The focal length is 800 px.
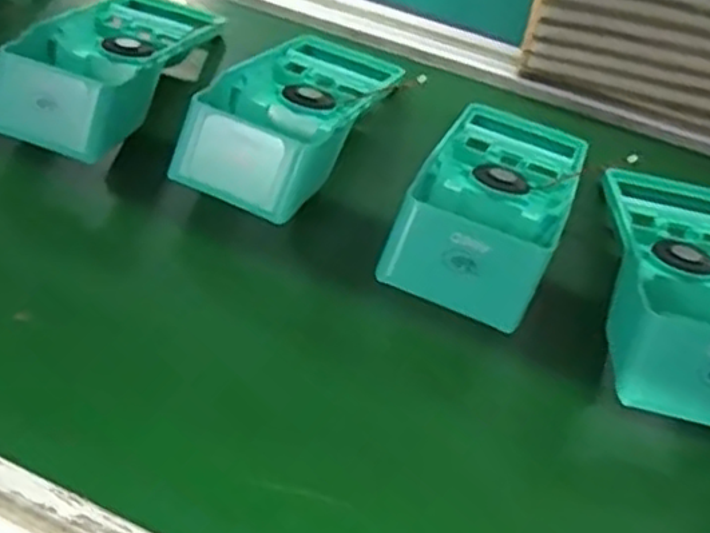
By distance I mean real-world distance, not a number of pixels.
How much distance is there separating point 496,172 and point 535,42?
0.13 m

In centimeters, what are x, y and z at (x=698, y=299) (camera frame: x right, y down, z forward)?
(18.2, 2.0, 46.3)

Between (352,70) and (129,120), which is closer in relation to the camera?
(129,120)

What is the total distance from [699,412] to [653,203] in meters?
0.15

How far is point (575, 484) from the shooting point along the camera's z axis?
41.4 centimetres

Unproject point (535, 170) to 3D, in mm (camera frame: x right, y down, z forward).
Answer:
(106, -56, 511)

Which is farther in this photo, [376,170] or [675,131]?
[675,131]

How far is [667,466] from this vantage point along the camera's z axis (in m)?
0.41

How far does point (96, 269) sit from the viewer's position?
44.3 cm

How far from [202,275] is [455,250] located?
14.0cm

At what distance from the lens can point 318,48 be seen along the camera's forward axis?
0.58 metres

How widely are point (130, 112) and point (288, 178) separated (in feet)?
0.36

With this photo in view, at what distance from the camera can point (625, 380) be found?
0.41m

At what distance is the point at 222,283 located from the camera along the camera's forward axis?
17.72 inches

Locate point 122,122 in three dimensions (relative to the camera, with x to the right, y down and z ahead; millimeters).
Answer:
(-138, -85, 469)

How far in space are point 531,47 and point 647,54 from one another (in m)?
0.07

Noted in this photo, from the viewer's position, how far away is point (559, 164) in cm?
51.9

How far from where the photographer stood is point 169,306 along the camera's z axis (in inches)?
17.27

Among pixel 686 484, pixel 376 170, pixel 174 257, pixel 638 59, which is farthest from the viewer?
pixel 638 59

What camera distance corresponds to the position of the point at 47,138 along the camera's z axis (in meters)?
0.45

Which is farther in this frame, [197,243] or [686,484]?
[197,243]

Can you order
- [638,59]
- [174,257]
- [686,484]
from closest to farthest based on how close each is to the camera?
[686,484] → [174,257] → [638,59]

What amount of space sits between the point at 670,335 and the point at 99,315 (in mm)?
287
